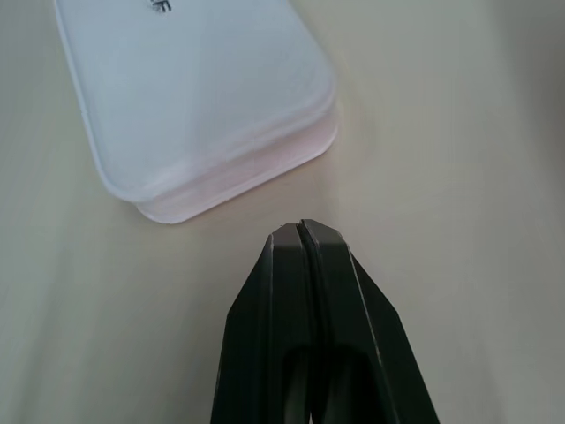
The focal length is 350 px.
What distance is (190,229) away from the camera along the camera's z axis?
0.14 m

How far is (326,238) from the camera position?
0.07 m

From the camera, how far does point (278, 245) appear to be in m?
0.07

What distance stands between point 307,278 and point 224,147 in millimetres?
64

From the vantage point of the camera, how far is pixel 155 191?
0.393 ft

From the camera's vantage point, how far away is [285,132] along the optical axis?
0.380 ft

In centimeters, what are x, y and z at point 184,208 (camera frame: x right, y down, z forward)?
(-3.5, -0.1, 13.3)

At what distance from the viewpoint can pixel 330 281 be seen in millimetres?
63

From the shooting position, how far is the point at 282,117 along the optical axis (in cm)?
11.4

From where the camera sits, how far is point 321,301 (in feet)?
0.20

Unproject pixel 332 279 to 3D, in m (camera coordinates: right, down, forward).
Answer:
(0.010, 0.012, 0.063)

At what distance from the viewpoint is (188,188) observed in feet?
0.41

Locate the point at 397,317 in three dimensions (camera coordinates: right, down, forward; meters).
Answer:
(0.022, 0.019, 0.063)

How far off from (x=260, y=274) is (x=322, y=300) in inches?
0.61
